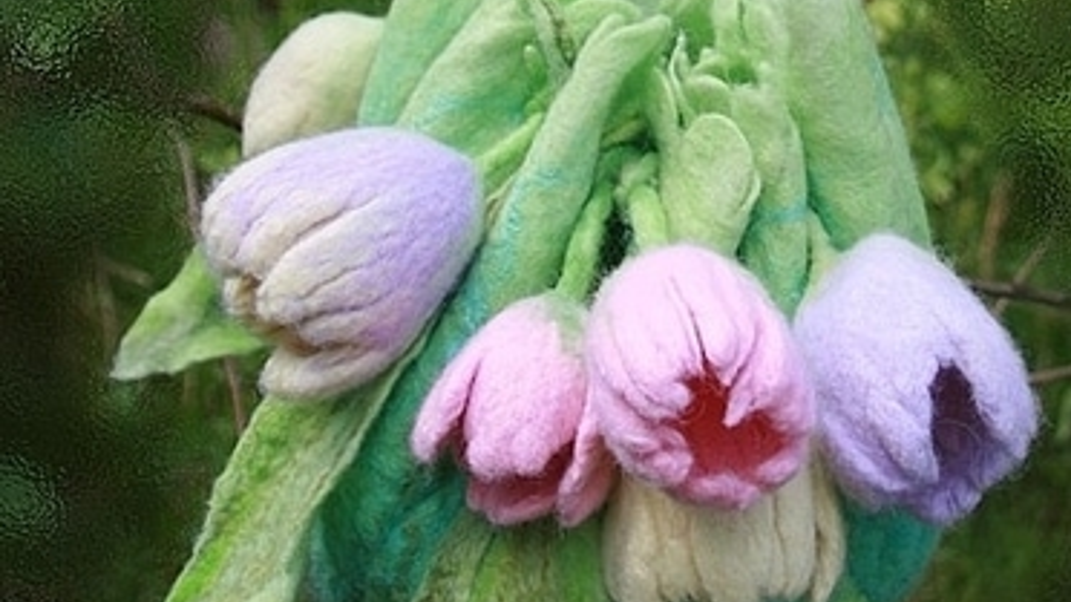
Query: Tell me how far into the scene the felted handbag at (x=591, y=214) sits, measured from the camera.
A: 92 cm
B: 56 cm
Result: A: 92 cm
Query: Depth of the felt flower at (x=914, y=381) from the viewer?
A: 52 cm
B: 32 cm
C: 85 cm
Result: C: 85 cm
Query: What distance separates the spot at pixel (x=467, y=223) from the camera?
A: 156 cm
B: 268 cm
C: 91 cm
Result: C: 91 cm
Query: Along the viewing direction, how far away is the spot at pixel (x=773, y=545)?
A: 85 cm
B: 45 cm
Result: A: 85 cm
Query: So how far is the spot at pixel (x=706, y=565) from the felted handbag at (x=591, y=214)?
A: 13 cm
B: 7 cm
Result: A: 13 cm
Query: What distance separates the felt flower at (x=914, y=381) from the spot at pixel (x=401, y=347)?
A: 32 cm
B: 17 cm
C: 61 cm
D: 116 cm
Result: B: 17 cm
Query: How far off is the spot at pixel (x=401, y=347) from whoever took this picture?
A: 173 cm
B: 90 cm
Result: B: 90 cm
